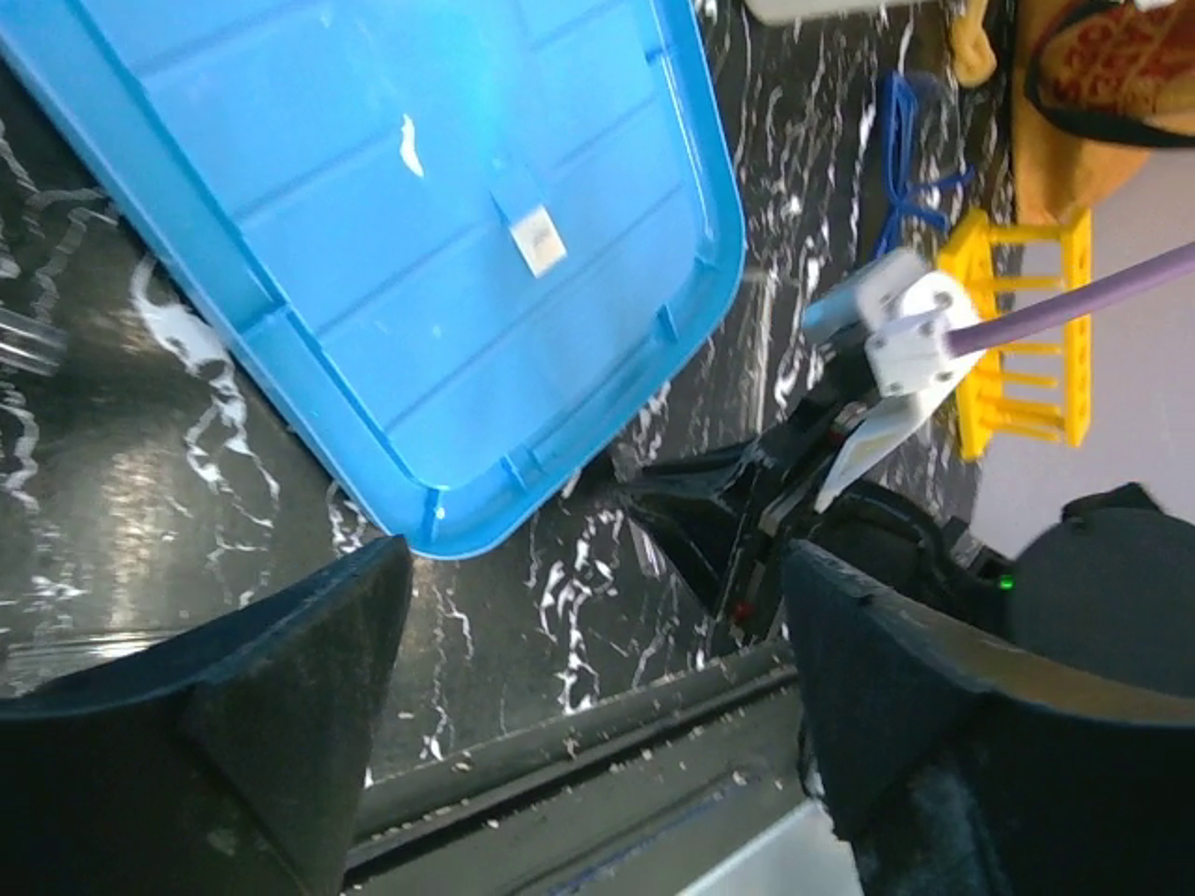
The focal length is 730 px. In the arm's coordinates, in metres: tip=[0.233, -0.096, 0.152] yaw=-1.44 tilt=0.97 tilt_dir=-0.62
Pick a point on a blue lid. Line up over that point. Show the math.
Blue lid: at (450, 215)
Going straight down, the gripper lands at: (315, 450)
Error right in the picture ≈ 0.058 m
Error up in the picture ≈ 0.077 m
Picture right, in the arm's axes = (cos(yaw), sin(yaw)) = (cos(-1.44), sin(-1.44)) = (0.130, -0.991)
Picture up, in the arm's axes = (-sin(yaw), cos(yaw)) = (0.991, 0.130)
Move = error right × picture right + error up × picture up = 0.058 × (0.130, -0.991) + 0.077 × (0.991, 0.130) = (0.084, -0.047) m
Target = tip + move = (0.233, -0.096) + (0.084, -0.047) = (0.317, -0.143) m
Length of the move = √(0.084² + (-0.047)²) = 0.096 m
Already lined up (within 0.02 m)? 0.096 ≥ 0.02, so no
